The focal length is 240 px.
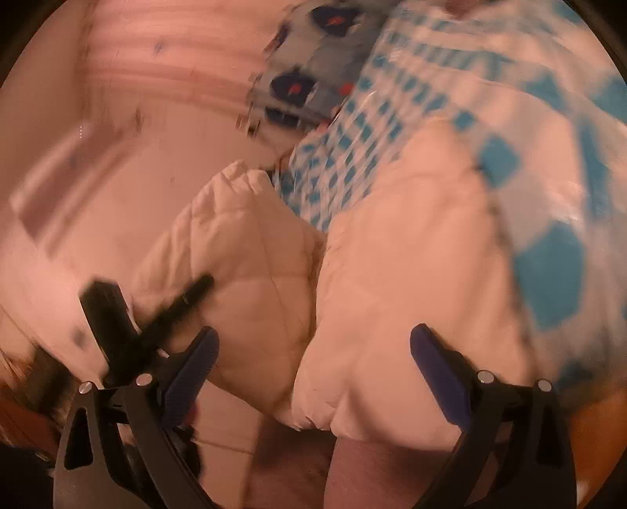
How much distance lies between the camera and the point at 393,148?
1.377 ft

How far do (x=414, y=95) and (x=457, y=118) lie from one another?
0.733 feet

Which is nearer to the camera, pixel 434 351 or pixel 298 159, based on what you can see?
pixel 434 351

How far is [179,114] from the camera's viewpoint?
49.37 inches

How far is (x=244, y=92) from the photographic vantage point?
1.022 metres

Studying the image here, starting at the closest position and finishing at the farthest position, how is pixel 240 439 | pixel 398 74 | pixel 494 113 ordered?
pixel 494 113 < pixel 398 74 < pixel 240 439

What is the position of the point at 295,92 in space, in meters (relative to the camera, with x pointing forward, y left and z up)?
(1.015, 0.093, 0.868)

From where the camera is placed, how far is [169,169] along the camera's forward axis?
4.244ft

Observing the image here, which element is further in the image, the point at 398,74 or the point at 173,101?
the point at 173,101

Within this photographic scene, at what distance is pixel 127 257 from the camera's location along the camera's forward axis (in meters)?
0.951

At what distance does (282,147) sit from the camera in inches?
56.56

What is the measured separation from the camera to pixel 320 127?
3.622ft

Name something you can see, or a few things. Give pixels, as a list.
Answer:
- jacket [392,274]

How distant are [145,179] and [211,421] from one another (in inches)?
55.72

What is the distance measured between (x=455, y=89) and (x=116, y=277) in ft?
4.514

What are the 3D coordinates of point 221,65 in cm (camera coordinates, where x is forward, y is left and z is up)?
(88.9, 49.0, 103.3)

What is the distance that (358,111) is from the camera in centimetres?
72.2

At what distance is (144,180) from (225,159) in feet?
1.909
